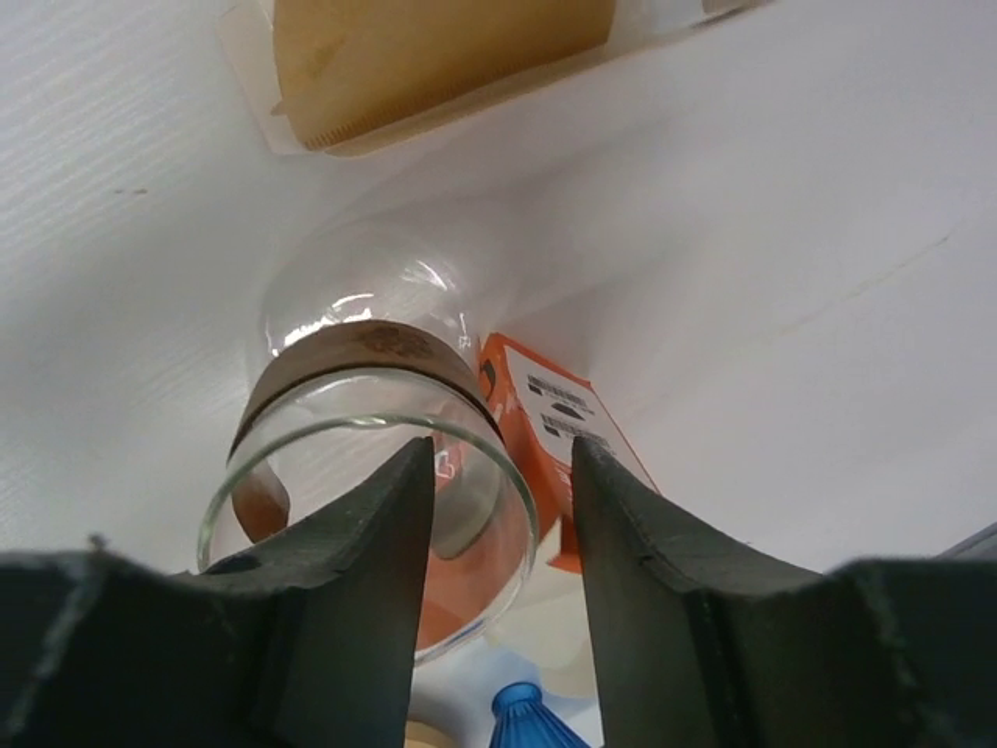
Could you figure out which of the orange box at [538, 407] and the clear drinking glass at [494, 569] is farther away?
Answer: Seen from the camera, of the orange box at [538, 407] and the clear drinking glass at [494, 569] the further one is the orange box.
